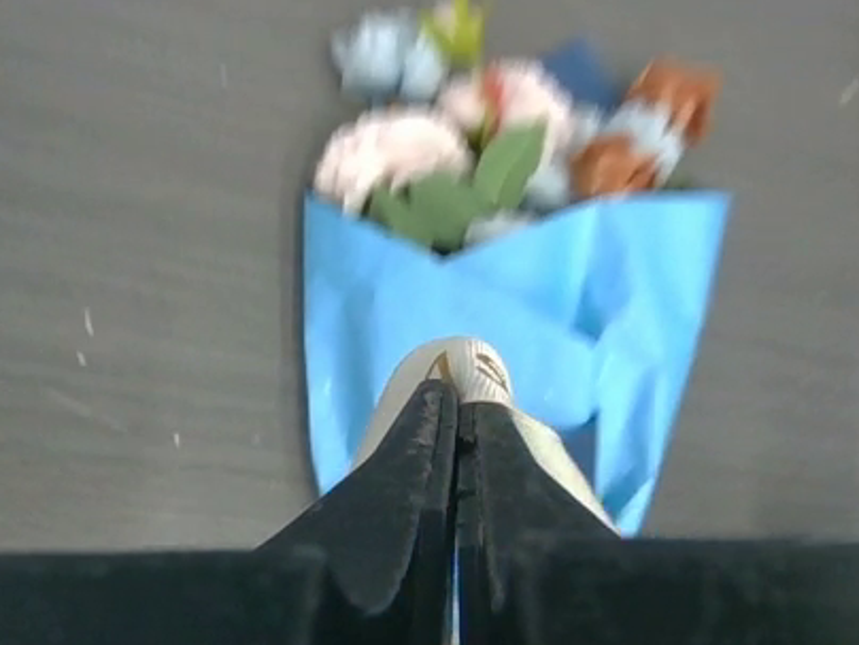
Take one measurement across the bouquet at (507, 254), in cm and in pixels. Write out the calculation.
Actual span ≈ 20.9 cm
Edges: (304, 225), (710, 284)
Span in pixels = sqrt((710 - 304)^2 + (284 - 225)^2) = 410 px
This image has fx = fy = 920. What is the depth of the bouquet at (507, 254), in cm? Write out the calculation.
Distance = focal length * actual span / span in pixels = 920 * 20.9 / 410 = 46.9 cm
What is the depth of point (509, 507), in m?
0.092
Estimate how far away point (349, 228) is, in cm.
43.3
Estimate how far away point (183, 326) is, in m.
0.435
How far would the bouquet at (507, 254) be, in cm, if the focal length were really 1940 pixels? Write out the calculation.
Distance = focal length * actual span / span in pixels = 1940 * 20.9 / 410 = 98.9 cm
